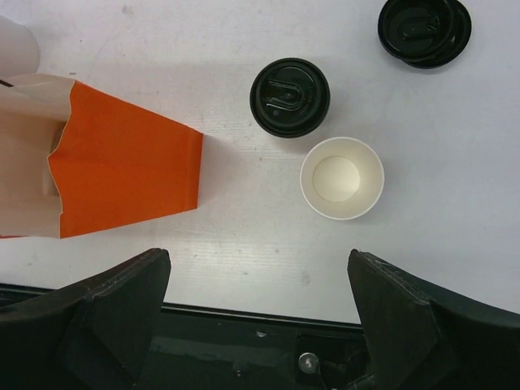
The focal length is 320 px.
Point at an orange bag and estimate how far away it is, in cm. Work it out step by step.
Position in the image: (93, 162)
Edges: (101, 92), (101, 229)
Apparent size = 229 - 92 = 137 px
True size ~ 10.9 cm
Depth = focal length * true size / apparent size = 320 * 10.9 / 137 = 25.5 cm
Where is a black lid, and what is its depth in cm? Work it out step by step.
Position in the image: (289, 99)
Edges: (250, 98), (329, 98)
Apparent size = 329 - 250 = 79 px
True size ~ 8.7 cm
Depth = focal length * true size / apparent size = 320 * 8.7 / 79 = 35.2 cm
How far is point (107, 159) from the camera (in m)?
0.260
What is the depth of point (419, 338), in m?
0.074
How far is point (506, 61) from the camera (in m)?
0.402
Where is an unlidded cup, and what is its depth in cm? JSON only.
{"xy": [342, 175], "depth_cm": 42.1}
